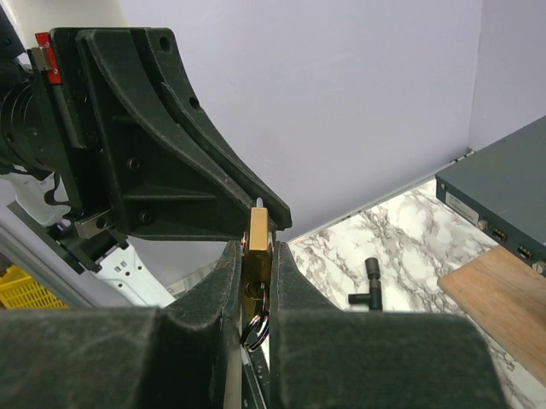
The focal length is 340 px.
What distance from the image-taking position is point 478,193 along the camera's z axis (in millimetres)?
373

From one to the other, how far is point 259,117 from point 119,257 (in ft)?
1.203

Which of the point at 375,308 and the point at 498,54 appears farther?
the point at 498,54

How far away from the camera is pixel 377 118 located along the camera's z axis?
759 millimetres

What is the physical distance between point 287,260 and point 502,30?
32.57 inches

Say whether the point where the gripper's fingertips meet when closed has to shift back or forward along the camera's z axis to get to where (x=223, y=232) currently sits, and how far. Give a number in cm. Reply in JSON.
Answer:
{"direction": "forward", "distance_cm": 2.3}

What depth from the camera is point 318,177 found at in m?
0.796

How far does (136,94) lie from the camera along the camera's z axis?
0.149 m

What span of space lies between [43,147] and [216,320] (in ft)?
0.556

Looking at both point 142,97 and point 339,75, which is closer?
point 142,97

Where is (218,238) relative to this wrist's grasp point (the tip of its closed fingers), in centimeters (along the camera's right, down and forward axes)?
(-2.3, -0.3, 2.3)

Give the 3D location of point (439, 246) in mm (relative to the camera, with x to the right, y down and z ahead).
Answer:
(346, 85, 699)

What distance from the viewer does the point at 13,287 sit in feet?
5.083

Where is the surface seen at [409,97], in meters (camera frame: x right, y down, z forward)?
(0.305, -0.248, 0.758)

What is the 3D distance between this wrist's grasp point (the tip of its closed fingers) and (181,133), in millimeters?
68

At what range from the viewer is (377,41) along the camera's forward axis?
2.148 ft

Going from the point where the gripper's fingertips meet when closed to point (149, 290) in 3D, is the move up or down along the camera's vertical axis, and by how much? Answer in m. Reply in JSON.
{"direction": "down", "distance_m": 0.104}

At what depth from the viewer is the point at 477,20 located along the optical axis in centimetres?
71.1

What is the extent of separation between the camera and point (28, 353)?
32mm

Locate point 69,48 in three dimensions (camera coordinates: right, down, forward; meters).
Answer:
(-0.085, -0.066, 0.137)

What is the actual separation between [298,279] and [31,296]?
6.409 feet

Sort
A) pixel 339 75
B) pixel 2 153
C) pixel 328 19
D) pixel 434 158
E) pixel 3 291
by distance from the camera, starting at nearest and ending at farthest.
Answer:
pixel 2 153, pixel 328 19, pixel 339 75, pixel 434 158, pixel 3 291

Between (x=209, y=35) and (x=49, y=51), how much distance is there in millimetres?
466

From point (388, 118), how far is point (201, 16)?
18.15 inches

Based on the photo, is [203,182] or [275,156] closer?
[203,182]

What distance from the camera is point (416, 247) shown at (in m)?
0.714

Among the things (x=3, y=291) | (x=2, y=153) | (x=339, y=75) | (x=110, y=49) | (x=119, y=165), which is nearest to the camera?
(x=110, y=49)
